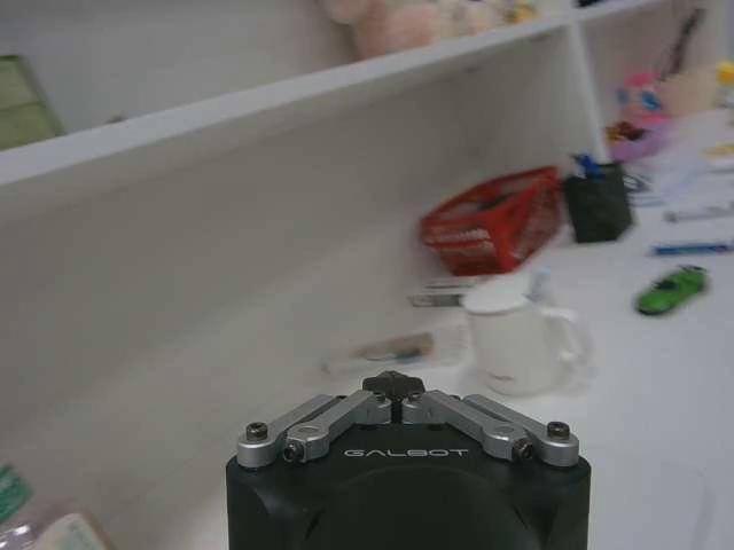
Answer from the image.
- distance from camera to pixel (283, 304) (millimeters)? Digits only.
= 634
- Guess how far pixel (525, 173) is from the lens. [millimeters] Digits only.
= 849
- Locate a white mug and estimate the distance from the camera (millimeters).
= (514, 338), 409 millimetres
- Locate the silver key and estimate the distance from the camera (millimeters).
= not in the image
